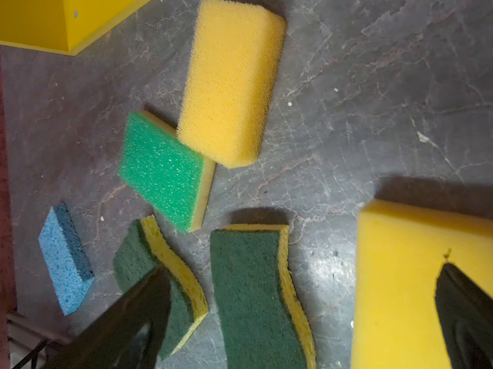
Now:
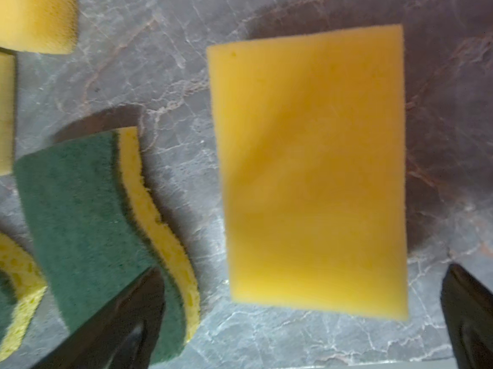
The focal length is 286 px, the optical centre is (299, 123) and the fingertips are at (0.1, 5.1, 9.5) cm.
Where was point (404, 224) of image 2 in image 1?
out of view
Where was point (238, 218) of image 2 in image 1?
[365, 338]
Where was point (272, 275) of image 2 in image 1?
out of view
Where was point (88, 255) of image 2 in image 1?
[251, 314]
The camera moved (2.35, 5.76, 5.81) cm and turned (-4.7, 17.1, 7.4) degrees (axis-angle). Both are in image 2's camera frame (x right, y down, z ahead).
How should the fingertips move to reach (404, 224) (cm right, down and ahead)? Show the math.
Match in image 1: out of view, so can't triangulate
Depth by eye ≈ 9.9 cm
Right of the camera ≈ 3.7 cm
Down from the camera ≈ 3.3 cm
Offset = (right, down, depth) - fingertips = (3.7, 3.3, 9.9) - (0.1, 5.1, 9.5) = (3.6, -1.8, 0.4) cm
Between the fingers? maybe
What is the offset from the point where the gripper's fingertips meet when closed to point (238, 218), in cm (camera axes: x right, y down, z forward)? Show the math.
Match in image 1: (365, 338)
Lens distortion: small, but non-square pixels can throw off triangulation
Depth by eye ≈ 11.2 cm
Right of the camera ≈ -2.4 cm
Down from the camera ≈ 3.5 cm
Offset = (right, down, depth) - fingertips = (-2.4, 3.5, 11.2) - (0.1, 5.1, 9.5) = (-2.5, -1.6, 1.7) cm
Between the fingers? no
